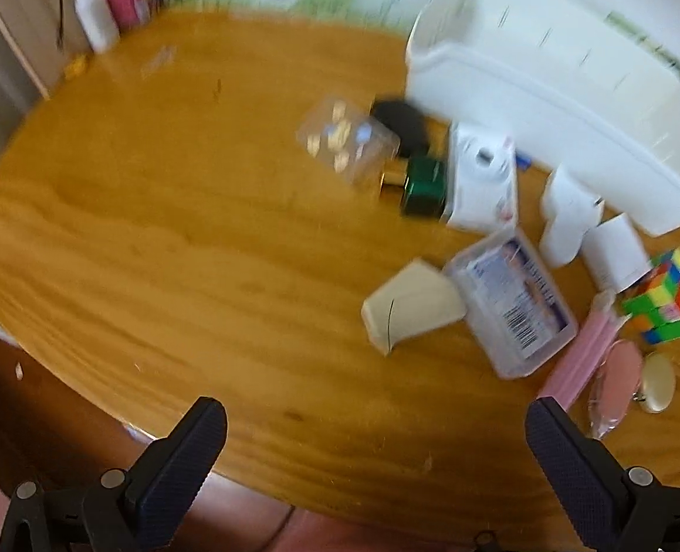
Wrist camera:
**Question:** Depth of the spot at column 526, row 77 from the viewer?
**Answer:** 0.199 metres

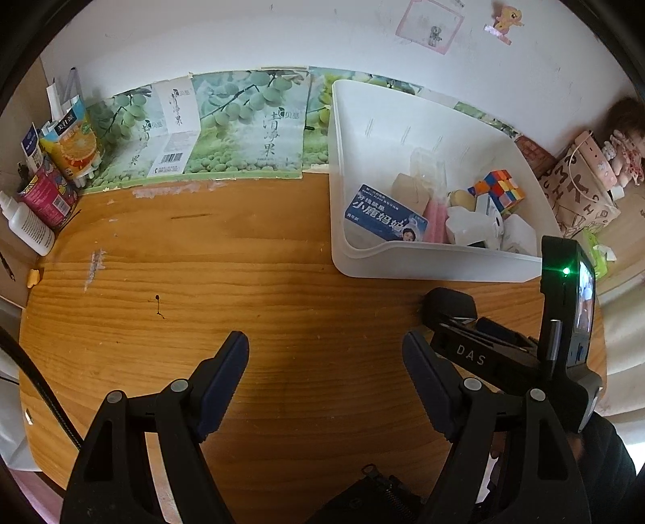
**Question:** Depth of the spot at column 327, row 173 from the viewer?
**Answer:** 0.290 metres

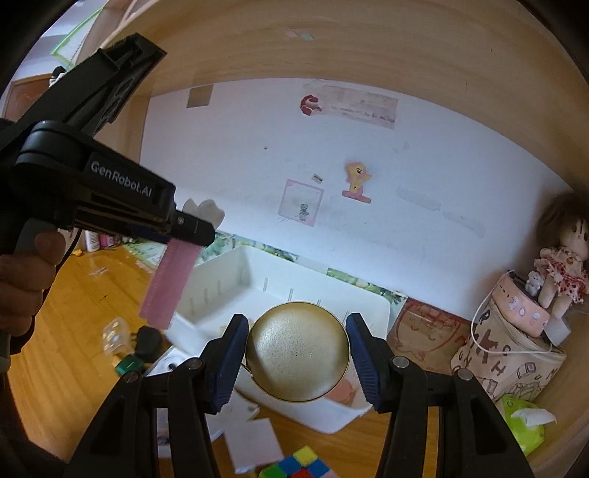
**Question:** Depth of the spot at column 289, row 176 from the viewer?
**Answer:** 0.391 metres

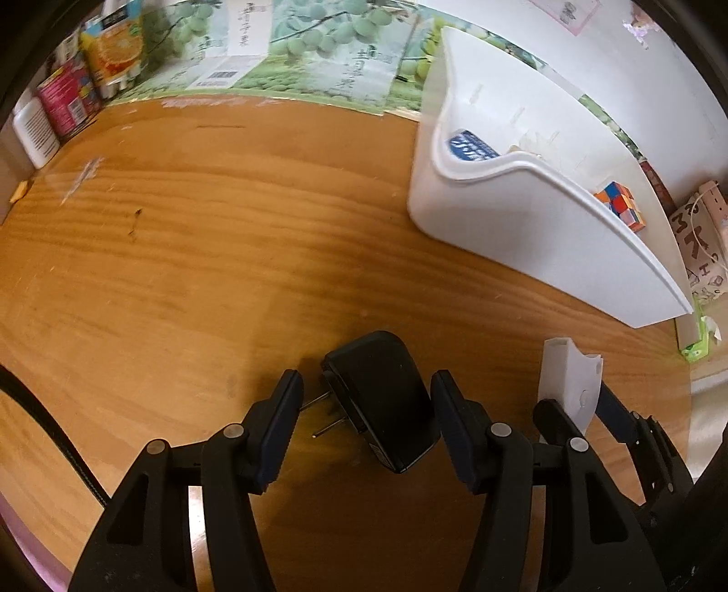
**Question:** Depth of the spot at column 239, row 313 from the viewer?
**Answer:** 0.129 metres

